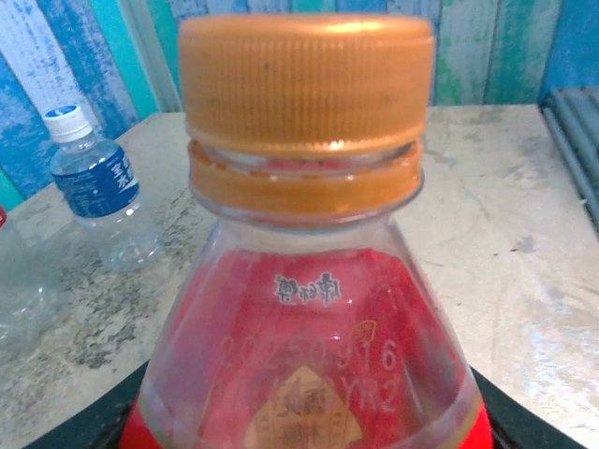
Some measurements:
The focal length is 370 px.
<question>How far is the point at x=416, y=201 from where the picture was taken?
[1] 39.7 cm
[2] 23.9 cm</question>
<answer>1</answer>
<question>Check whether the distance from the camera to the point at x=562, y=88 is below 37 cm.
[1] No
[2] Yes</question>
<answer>1</answer>
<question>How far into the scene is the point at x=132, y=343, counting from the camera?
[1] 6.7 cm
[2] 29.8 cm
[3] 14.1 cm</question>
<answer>2</answer>
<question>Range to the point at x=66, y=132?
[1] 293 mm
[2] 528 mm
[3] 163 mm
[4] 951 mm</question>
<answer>1</answer>
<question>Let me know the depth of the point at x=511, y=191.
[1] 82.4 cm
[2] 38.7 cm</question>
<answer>2</answer>
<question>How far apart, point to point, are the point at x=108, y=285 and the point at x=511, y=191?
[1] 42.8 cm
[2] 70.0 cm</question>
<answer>1</answer>
